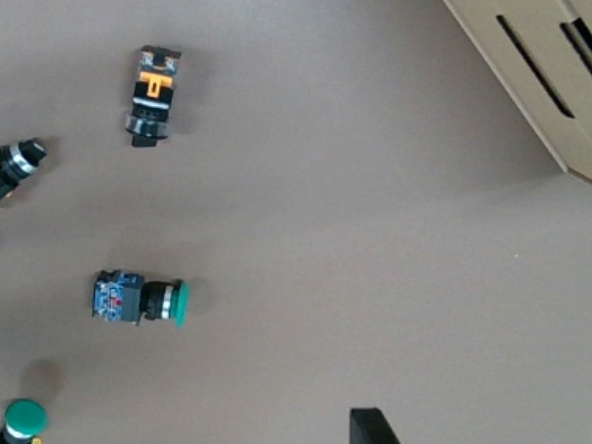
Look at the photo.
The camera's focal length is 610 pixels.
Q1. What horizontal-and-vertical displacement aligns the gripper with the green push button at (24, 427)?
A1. 15.8 centimetres to the left / 19.1 centimetres down

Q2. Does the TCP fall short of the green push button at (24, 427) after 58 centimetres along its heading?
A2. nope

